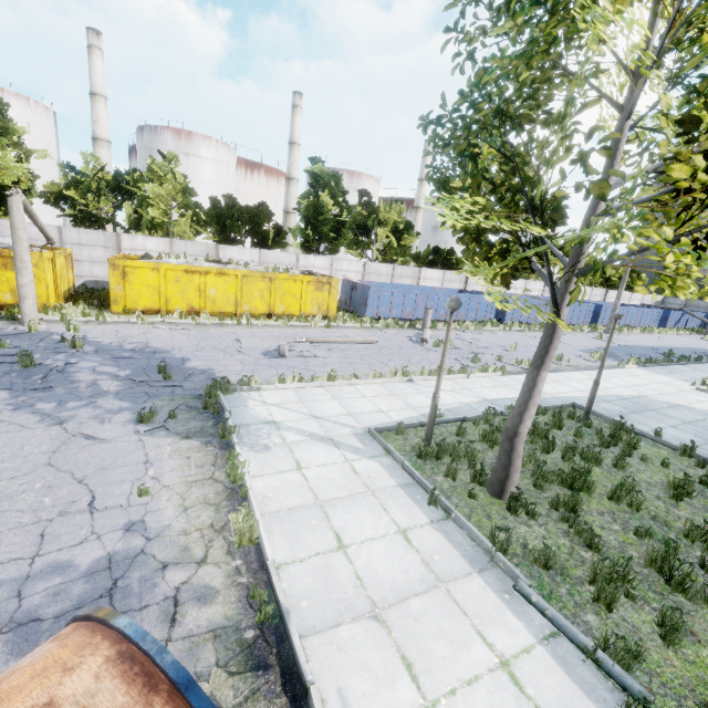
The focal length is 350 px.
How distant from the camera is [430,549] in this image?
5.24 metres

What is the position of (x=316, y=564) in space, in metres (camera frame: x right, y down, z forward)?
(-0.50, 2.83, 4.75)

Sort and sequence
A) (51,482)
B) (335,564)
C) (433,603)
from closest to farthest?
(433,603)
(335,564)
(51,482)

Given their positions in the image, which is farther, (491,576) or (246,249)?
(246,249)

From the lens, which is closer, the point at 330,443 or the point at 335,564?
the point at 335,564

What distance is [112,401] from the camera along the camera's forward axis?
28.1 ft

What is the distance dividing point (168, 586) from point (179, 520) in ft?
3.64

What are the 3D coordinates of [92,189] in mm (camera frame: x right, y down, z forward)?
(-18119, -11377, 24516)

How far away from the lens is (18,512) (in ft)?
16.4

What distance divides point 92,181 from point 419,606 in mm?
31802

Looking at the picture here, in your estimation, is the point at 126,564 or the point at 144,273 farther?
the point at 144,273

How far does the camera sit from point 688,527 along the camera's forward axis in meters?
6.07

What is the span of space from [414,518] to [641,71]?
6666mm

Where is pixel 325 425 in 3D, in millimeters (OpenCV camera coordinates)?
(-687, 1738, 8625)

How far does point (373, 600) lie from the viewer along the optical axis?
14.3 feet

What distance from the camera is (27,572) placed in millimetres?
4184

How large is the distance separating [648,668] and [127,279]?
2041cm

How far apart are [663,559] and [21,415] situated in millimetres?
12007

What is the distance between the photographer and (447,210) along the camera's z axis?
4113 mm

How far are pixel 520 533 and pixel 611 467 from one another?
412cm

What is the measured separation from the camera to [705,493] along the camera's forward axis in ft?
25.0

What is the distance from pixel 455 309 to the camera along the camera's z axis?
23.5 ft

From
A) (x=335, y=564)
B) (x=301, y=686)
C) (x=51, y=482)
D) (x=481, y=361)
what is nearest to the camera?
(x=301, y=686)
